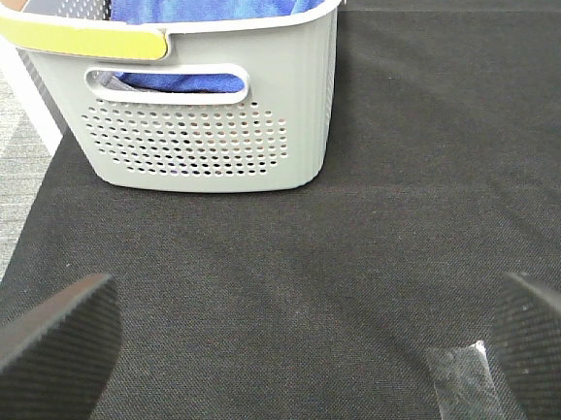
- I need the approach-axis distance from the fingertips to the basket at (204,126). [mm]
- 299 mm
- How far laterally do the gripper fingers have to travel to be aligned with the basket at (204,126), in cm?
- Left by 8.5 cm
